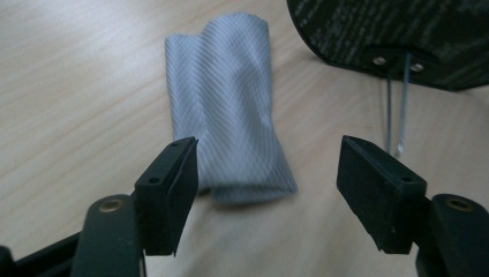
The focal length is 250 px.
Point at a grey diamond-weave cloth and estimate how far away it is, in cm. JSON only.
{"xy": [218, 60], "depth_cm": 17.2}
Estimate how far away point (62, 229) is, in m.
0.12
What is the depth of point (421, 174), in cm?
15.1
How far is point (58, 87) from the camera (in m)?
0.16
